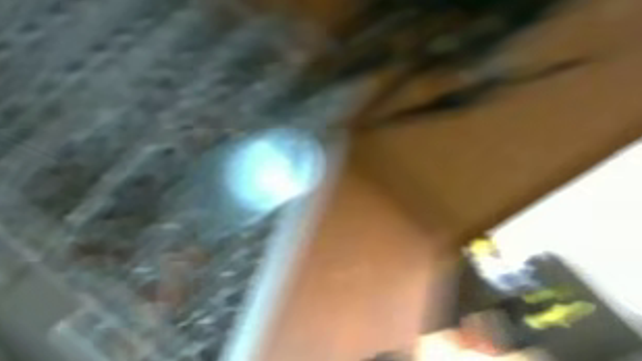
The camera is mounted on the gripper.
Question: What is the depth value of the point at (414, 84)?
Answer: It's about 48.1 centimetres away.

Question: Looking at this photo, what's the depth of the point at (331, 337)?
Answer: I'd estimate 68.5 centimetres.

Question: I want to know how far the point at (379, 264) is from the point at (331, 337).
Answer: Around 18.2 centimetres, point to point.

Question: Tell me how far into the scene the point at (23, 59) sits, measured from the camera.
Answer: The depth is 54.8 centimetres.

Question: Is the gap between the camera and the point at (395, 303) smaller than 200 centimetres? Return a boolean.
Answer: true

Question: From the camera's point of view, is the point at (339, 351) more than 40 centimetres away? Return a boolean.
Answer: true

